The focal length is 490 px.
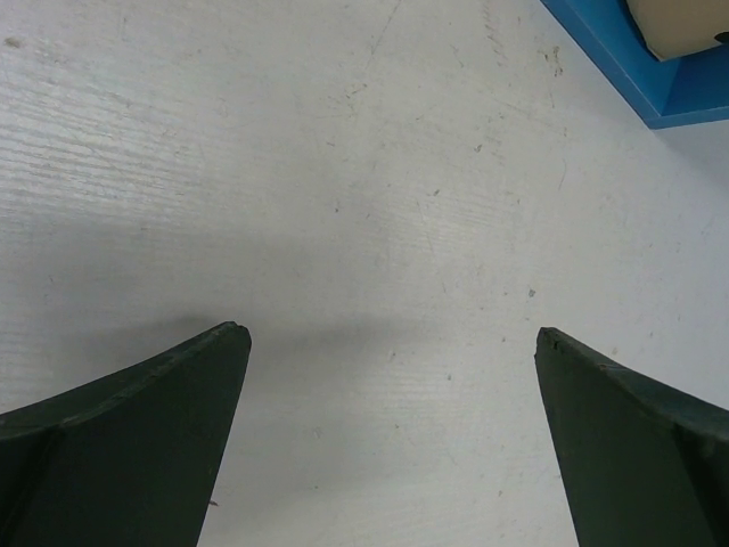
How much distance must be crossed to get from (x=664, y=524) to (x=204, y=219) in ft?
0.532

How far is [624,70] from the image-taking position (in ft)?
0.890

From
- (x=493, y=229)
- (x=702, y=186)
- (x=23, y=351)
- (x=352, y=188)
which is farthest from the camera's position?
(x=702, y=186)

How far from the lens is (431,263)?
9.15 inches

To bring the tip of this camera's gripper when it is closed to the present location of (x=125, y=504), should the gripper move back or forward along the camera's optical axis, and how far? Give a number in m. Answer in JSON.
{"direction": "back", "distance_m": 0.059}

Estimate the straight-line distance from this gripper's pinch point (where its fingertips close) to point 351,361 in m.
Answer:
0.071

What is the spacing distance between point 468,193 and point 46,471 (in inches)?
8.04

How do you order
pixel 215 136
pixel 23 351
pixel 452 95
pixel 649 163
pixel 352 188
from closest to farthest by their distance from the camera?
pixel 23 351 < pixel 215 136 < pixel 352 188 < pixel 452 95 < pixel 649 163

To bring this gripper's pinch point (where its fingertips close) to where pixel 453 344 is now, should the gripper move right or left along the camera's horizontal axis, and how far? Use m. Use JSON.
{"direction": "right", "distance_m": 0.037}

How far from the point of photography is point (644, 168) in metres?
0.309

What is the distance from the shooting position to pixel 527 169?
0.257 meters

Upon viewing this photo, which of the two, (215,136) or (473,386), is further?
(473,386)

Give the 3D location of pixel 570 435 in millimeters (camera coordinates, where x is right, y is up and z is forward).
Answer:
(49, -39, 114)

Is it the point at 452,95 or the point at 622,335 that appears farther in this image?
the point at 622,335

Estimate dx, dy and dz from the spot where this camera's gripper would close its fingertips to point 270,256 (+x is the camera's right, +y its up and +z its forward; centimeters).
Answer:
(-4.4, 2.5, 4.6)

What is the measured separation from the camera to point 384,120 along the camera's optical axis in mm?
213

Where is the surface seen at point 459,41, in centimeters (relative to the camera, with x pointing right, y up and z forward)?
(4.5, 10.9, 22.8)

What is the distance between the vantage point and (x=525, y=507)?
282 mm

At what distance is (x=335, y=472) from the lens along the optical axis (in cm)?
21.7

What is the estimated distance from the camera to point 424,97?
0.222 meters

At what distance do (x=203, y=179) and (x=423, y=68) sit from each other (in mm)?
109

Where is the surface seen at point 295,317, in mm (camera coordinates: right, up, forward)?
(-27, -18, 202)

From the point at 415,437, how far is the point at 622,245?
18.5cm

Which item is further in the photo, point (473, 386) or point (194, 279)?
point (473, 386)

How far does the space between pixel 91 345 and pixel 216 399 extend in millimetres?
65

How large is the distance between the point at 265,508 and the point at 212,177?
133mm

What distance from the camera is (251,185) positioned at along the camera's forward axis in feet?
0.619
